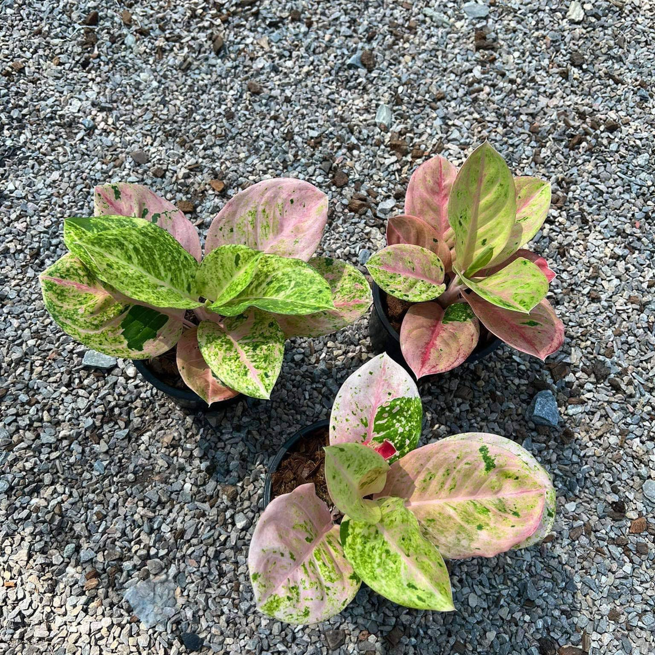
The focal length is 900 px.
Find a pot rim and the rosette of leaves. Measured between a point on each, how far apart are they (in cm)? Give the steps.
Pot rim: pixel (396, 335), depth ~ 99.5 cm
Rosette of leaves: pixel (220, 285), depth ~ 83.9 cm
Gap in the image plane ~ 18.2 cm
Depth gap = 99.5 - 83.9 = 15.6 cm
Distance = sqrt(gap in the image plane**2 + depth gap**2) = sqrt(18.2**2 + 15.6**2) = 24.0 cm
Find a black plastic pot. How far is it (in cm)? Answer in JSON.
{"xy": [392, 337], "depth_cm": 100.4}
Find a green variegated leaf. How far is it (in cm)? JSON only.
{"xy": [105, 313], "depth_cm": 82.8}
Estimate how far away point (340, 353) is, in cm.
109.5
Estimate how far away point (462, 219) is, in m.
0.877
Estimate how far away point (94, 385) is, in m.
1.064
